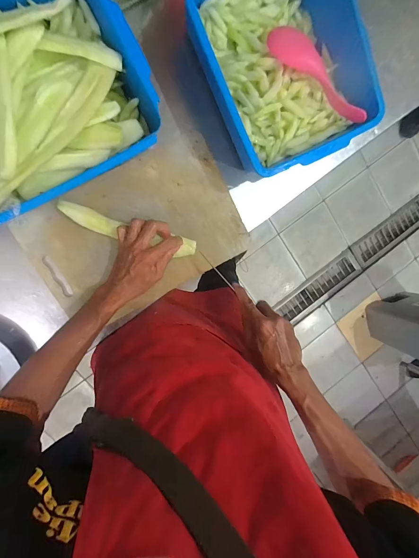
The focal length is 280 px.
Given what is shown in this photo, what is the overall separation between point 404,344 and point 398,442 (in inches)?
25.21

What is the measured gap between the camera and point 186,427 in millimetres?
272

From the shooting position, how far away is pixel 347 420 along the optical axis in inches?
63.04

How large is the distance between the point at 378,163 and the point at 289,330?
1450mm

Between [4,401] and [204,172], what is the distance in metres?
0.429

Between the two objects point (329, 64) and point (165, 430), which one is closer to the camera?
point (165, 430)

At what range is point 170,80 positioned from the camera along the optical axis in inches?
20.72

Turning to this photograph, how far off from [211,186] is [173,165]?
7.3cm

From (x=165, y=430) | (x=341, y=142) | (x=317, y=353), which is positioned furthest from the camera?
(x=317, y=353)

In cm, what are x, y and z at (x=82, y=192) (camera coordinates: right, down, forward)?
(-20.6, -14.0, 45.0)

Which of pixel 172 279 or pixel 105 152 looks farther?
pixel 172 279

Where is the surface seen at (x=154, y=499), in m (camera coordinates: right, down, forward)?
(-0.038, 0.152, 0.191)

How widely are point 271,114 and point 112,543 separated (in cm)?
53.6

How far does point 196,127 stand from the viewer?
553mm

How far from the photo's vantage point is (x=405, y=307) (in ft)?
4.742

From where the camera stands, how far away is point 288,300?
154.9cm

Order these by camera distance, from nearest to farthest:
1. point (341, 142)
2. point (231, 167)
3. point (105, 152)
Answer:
point (105, 152) → point (341, 142) → point (231, 167)

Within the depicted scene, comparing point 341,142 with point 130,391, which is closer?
point 130,391

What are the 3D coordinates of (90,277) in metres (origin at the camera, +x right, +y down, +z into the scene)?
(-0.208, -0.002, 0.485)

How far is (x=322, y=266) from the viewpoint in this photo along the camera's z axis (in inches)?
60.09

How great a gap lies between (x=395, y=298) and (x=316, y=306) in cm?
42.2

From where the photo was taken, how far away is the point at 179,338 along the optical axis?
429mm

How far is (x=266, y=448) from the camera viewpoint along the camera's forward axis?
0.241 meters
